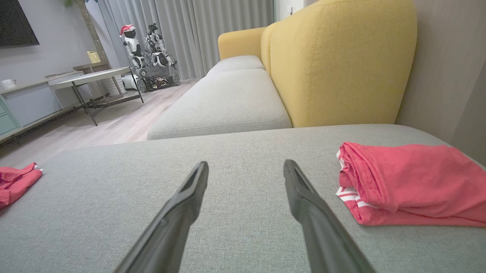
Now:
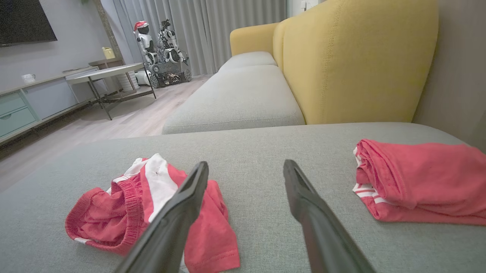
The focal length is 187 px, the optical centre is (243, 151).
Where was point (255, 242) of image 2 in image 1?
[237, 252]
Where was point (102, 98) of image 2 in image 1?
[87, 103]
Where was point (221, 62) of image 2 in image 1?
[209, 66]
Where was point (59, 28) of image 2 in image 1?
[41, 32]
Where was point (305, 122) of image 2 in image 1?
[292, 125]
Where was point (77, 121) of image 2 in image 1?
[60, 128]
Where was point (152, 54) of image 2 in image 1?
[139, 58]
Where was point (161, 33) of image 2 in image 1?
[149, 37]
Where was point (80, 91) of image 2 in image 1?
[64, 96]
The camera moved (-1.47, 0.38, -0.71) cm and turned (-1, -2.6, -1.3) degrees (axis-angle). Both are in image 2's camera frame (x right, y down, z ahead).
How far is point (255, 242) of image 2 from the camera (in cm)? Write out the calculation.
In image 1: (237, 252)
Lens distortion: small
With the camera's turn undone = (237, 252) rotated by (1, 2.6, 1.3) degrees = (243, 248)
Parallax in x = 243 - 255 = -12 px
Pixels from centre = 243 - 243 = 0 px
Depth = (focal length * move right - pixels from centre * move ahead) / parallax = (187 * (-1.47) - 0 * (-0.71)) / (-12) = (-274.89 - 0) / (-12) = -274.89 / (-12) = 22.9 cm
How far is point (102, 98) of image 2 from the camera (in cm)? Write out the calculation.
In image 1: (87, 103)
Lens distortion: small
With the camera's turn undone = (87, 103) rotated by (1, 2.6, 1.3) degrees = (101, 98)
Parallax in x = 101 - 102 = -1 px, too small to triangulate
Estimated depth ~ 258.1 cm
